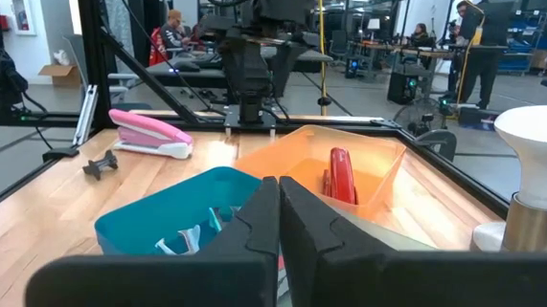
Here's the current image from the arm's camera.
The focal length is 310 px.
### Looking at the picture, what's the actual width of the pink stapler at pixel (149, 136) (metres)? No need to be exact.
Probably around 0.07 m.

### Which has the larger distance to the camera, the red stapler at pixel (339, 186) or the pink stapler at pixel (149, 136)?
The pink stapler, I'd say.

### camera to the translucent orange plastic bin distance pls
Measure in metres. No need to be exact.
The camera is 0.59 m from the translucent orange plastic bin.

